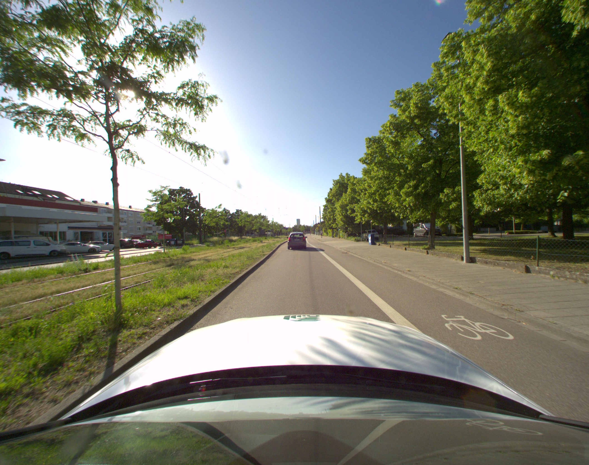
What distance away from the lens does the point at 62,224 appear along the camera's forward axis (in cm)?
3474

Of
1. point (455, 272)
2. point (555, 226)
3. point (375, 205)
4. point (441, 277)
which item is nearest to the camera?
point (441, 277)

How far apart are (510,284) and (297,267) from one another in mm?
6637

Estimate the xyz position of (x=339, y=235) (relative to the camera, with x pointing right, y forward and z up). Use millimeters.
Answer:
(7587, 41213, -739)

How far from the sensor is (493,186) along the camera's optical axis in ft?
21.5

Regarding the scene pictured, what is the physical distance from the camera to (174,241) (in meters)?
43.9

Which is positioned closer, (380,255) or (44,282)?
(44,282)

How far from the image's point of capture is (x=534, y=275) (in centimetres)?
589

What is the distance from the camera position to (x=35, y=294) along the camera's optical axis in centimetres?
599

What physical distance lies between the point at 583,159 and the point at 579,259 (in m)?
4.52

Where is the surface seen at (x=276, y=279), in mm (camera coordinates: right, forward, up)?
(-693, 6976, -1518)

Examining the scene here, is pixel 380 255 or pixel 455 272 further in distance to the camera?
pixel 380 255

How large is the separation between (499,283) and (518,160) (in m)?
2.82

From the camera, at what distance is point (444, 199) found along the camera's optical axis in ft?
31.9

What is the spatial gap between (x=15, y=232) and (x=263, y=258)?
104ft

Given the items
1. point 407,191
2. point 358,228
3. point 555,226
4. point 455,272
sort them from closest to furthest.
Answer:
point 455,272, point 407,191, point 358,228, point 555,226

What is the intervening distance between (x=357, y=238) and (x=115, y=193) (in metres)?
27.8

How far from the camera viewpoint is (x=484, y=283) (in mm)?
5431

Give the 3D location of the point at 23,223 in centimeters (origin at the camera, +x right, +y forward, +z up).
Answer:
(-3739, 2990, 105)

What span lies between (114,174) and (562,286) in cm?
917

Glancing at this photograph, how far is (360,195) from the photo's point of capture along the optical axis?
67.7 feet

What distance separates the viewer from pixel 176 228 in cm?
4519

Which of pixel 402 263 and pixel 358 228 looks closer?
pixel 402 263
